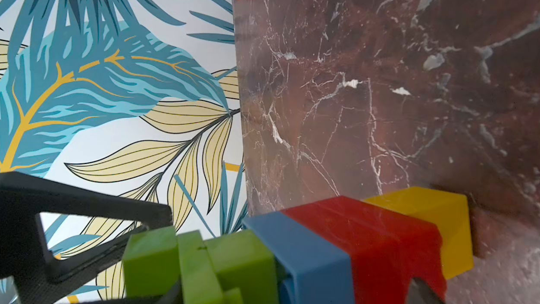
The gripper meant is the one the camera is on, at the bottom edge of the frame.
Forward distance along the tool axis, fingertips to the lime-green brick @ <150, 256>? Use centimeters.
~1.4 cm.
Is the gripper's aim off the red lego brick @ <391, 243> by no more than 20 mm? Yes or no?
No.
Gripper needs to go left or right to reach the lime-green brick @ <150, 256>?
Left.
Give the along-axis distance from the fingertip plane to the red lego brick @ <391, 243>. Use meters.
~0.011 m.
